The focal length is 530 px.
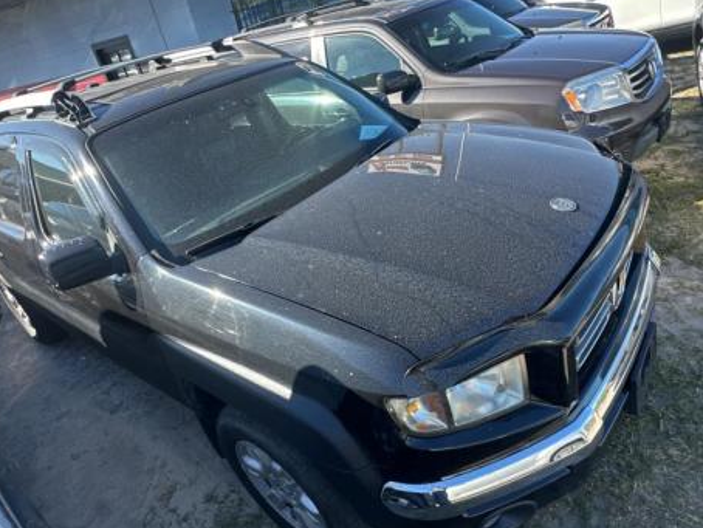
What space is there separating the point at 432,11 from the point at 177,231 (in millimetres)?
3730

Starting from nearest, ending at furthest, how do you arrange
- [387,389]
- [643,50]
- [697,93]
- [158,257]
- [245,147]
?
1. [387,389]
2. [158,257]
3. [245,147]
4. [643,50]
5. [697,93]

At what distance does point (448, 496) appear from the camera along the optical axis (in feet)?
5.01

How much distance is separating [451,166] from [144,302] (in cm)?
143

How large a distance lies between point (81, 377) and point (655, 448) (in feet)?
12.0

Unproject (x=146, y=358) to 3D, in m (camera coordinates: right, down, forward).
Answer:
(-0.94, 0.43, 2.37)

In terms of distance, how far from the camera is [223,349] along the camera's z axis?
1.86 metres

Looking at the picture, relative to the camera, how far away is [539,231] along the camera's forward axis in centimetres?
181

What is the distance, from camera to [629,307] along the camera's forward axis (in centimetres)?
200

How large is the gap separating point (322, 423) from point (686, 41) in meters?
8.77

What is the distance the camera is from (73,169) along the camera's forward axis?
2.29 m

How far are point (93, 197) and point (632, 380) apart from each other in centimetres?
223

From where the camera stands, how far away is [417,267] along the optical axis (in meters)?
1.72

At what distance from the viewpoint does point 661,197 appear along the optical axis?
4240 mm

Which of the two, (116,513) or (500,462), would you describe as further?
(116,513)

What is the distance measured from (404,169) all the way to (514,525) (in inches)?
57.2

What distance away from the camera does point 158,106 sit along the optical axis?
98.5 inches

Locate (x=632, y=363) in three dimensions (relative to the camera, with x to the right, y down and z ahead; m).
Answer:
(1.01, 0.36, 1.94)

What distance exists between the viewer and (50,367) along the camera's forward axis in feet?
13.3

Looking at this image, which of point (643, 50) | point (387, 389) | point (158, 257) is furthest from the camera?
point (643, 50)

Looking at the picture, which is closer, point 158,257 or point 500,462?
point 500,462

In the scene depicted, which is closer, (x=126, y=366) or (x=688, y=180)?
(x=126, y=366)

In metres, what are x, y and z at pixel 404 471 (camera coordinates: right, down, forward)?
(0.16, 0.61, 1.56)
